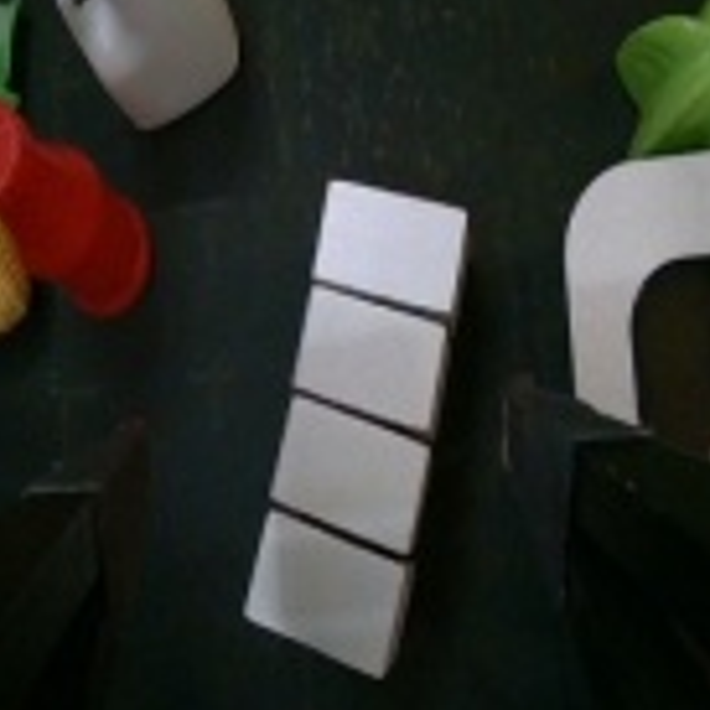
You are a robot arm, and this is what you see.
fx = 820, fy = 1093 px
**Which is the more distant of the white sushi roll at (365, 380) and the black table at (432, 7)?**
The black table is more distant.

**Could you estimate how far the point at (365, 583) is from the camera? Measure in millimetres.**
Close to 198 millimetres.

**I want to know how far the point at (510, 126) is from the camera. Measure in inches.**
Depth: 9.5 inches.

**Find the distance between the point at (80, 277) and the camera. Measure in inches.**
Looks like 8.7 inches.

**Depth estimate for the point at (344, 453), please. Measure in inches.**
8.0 inches from the camera.

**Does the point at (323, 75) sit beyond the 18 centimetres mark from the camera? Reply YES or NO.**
YES

